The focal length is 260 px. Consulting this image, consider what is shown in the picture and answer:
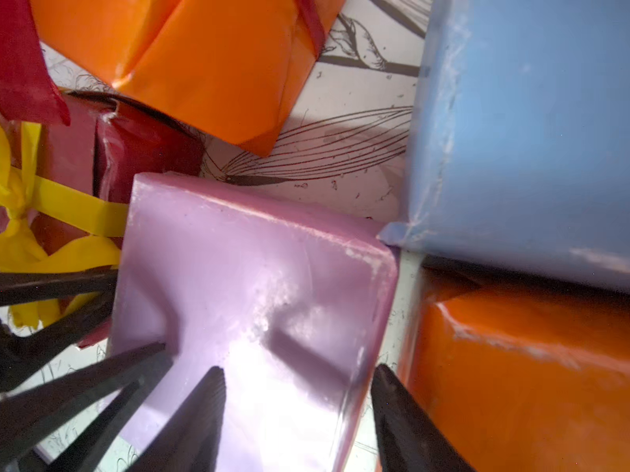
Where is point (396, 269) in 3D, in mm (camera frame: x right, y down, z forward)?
(28, 11, 96)

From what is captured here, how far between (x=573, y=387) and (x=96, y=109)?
221mm

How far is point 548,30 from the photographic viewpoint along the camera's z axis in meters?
0.076

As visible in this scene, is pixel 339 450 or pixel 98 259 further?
pixel 98 259

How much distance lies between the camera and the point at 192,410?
72 millimetres

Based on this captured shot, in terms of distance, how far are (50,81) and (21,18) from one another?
2.0cm

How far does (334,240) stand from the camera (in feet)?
0.323

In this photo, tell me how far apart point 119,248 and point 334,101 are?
15.9 centimetres

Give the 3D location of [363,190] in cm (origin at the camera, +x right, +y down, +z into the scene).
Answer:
(3.0, -2.7, 17.0)

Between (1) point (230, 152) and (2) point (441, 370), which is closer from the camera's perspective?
(2) point (441, 370)

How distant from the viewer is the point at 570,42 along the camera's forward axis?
0.246ft

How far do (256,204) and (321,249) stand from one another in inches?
1.42

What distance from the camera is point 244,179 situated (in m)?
0.194

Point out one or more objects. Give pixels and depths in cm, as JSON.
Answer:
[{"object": "tied yellow bow", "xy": [13, 220], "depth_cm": 14.3}, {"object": "plain orange box", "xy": [539, 367], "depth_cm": 8.2}, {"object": "dark red box", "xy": [64, 164], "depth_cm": 14.3}]

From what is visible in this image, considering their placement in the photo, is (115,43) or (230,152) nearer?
(115,43)

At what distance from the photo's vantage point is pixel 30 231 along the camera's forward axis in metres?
0.149

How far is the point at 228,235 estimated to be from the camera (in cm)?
11.1

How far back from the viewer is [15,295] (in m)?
0.109
